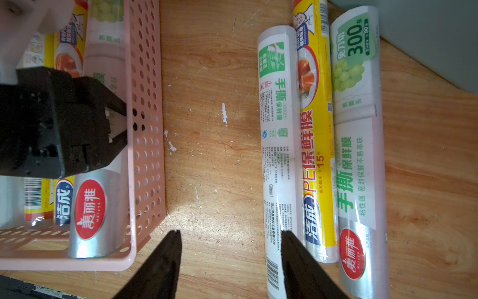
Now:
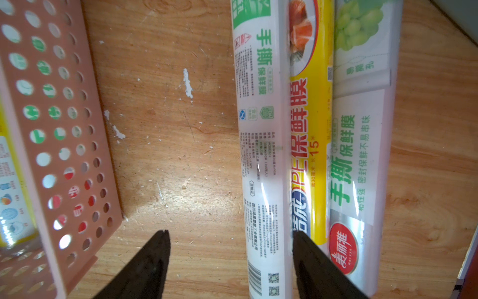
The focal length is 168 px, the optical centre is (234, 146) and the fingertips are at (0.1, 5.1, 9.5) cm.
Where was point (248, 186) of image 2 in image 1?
[268, 189]
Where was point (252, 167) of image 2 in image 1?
[271, 173]
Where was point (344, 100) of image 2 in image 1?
[342, 126]
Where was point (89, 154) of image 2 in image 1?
[154, 158]
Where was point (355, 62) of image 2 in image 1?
[347, 99]
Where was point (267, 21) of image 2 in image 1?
[282, 73]
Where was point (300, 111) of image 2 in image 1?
[308, 133]
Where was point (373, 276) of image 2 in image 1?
[383, 283]
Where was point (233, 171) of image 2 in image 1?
[255, 180]
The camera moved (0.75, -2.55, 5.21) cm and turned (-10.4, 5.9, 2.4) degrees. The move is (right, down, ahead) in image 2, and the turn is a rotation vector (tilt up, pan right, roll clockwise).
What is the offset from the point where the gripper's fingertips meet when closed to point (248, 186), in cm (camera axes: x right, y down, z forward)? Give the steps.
In image 1: (268, 189)
Lens distortion: small
Without the rotation = (268, 189) rotated by (10.4, -5.9, -2.4) degrees = (251, 156)
Shift in y = 156 - 186 = -30 px
Pixels from centre = 156 - 146 = 10 px
Depth = (focal length * move down - pixels from centre * move ahead) / shift = (168 * (-2.55) - 10 * 5.21) / (-30) = (-428.4 - 52.1) / (-30) = -480.5 / (-30) = 16.0 cm
Right of the camera ≈ 1.4 cm
Down from the camera ≈ 3.6 cm
From the fingertips = (right, down, depth) - fingertips = (1.4, 3.6, 16.0) - (0.1, 5.1, 9.5) = (1.3, -1.5, 6.5) cm
If I closed now, would that point be between the fingertips? no
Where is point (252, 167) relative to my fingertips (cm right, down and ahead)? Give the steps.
In image 1: (271, 173)
Lens distortion: small
Without the rotation = (271, 173) rotated by (10.4, -5.9, -2.4) degrees = (253, 141)
Shift in y = 141 - 167 = -26 px
Pixels from centre = 141 - 146 = -5 px
Depth = (focal length * move down - pixels from centre * move ahead) / shift = (168 * (-2.55) - (-5) * 5.21) / (-26) = (-428.4 - (-26.05)) / (-26) = -402.35 / (-26) = 15.5 cm
Right of the camera = (x - centre x) * depth / focal length = (252 - 234) * 15.5 / 168 = 1.7 cm
Down from the camera = (y - centre y) * depth / focal length = (167 - 146) * 15.5 / 168 = 1.9 cm
From the fingertips = (right, down, depth) - fingertips = (1.7, 1.9, 15.5) - (0.1, 5.1, 9.5) = (1.6, -3.2, 6.0) cm
If I closed now, would that point be between the fingertips? no
